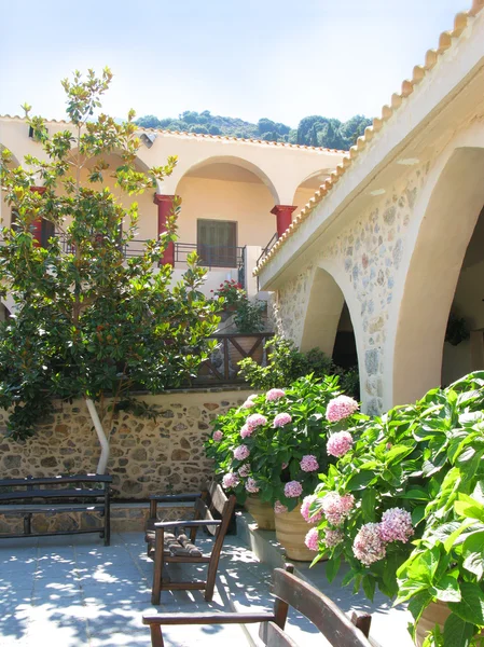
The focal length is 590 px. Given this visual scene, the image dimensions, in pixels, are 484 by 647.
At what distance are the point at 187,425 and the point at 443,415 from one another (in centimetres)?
662

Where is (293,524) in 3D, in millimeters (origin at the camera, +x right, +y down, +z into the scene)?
(409, 1591, 4652)

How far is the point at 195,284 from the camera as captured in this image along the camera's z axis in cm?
796

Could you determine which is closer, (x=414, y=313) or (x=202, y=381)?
(x=414, y=313)

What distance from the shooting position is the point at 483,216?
6770 millimetres

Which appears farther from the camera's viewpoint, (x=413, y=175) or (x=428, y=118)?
(x=413, y=175)

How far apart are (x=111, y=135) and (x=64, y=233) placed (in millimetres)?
1480

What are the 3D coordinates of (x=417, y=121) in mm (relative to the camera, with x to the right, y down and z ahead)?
(1281, -1473, 4285)

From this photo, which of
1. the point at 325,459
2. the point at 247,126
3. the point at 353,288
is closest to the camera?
the point at 325,459

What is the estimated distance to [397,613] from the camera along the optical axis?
137 inches

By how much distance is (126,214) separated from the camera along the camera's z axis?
7.79 m

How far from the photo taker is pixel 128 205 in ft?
47.2

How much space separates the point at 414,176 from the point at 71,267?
172 inches

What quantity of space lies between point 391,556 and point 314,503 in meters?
0.53

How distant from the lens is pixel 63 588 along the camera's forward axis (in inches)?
181

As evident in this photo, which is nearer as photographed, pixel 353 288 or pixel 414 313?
pixel 414 313

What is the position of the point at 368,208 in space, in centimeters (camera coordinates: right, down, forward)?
(127, -115, 591)

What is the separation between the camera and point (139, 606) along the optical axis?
13.6ft

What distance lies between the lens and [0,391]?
24.3 ft

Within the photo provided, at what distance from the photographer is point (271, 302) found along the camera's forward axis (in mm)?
10742

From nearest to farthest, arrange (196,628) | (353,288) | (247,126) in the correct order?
(196,628), (353,288), (247,126)

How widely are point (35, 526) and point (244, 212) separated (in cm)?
1025

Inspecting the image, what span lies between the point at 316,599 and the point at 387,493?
0.48 meters
